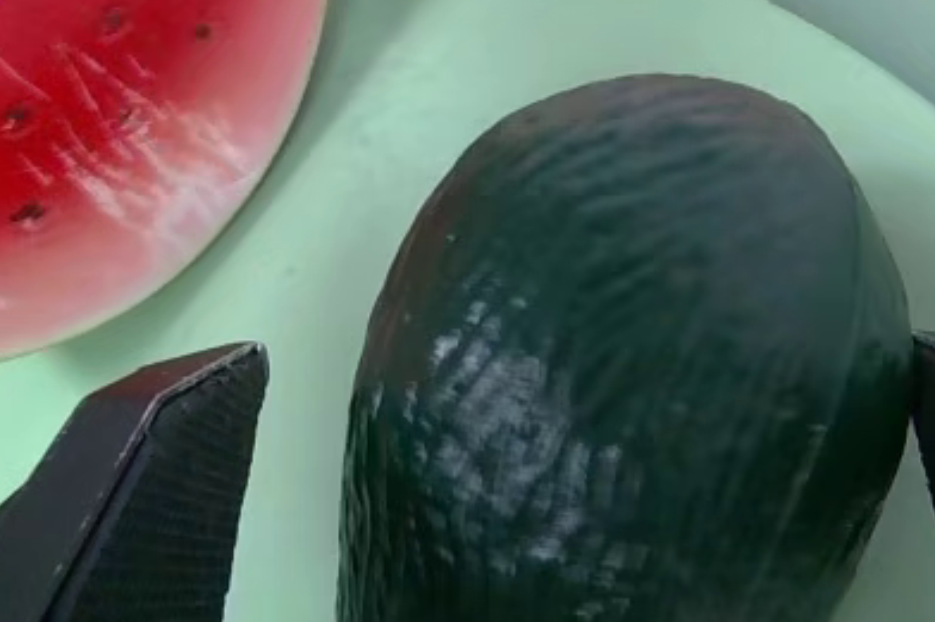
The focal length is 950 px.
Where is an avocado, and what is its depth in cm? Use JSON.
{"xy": [630, 411], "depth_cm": 7.8}
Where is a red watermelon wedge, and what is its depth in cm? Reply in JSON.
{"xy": [15, 120], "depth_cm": 12.4}
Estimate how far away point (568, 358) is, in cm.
8.0
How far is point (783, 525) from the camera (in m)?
0.080
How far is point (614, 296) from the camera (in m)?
0.082
